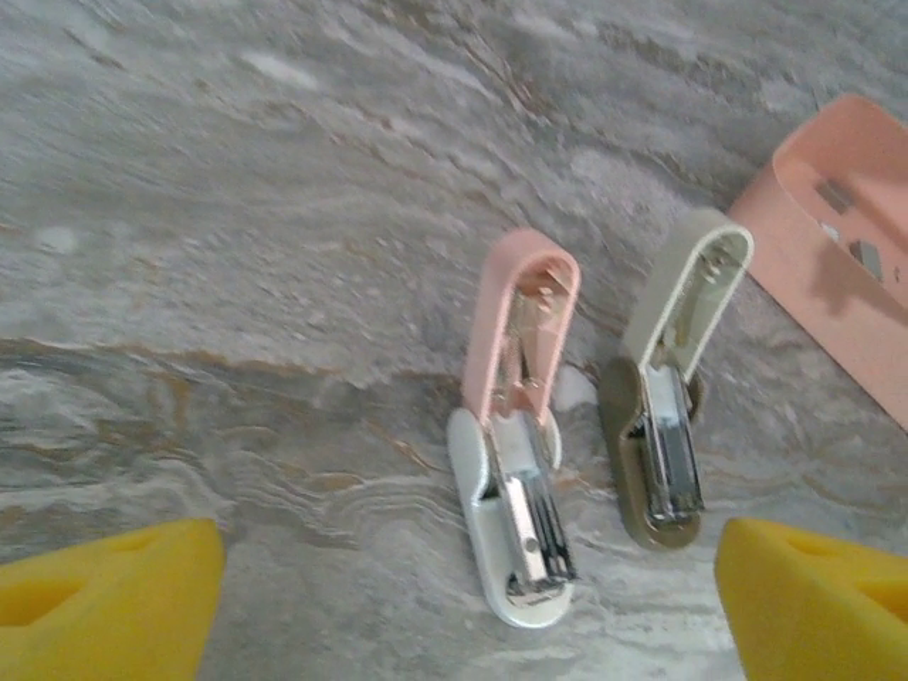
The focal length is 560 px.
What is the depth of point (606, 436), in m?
0.202
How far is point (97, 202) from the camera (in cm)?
18.2
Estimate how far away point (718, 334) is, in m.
0.246
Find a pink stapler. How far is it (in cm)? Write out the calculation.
Position in the image: (502, 433)
Edge pixels: (510, 624), (514, 231)
Apparent span = √((514 - 510)² + (624 - 231)²) = 393 px
True span ≈ 11.0 cm
Distance = focal length × true span / apparent span = 560 × 11.0 / 393 = 15.7 cm
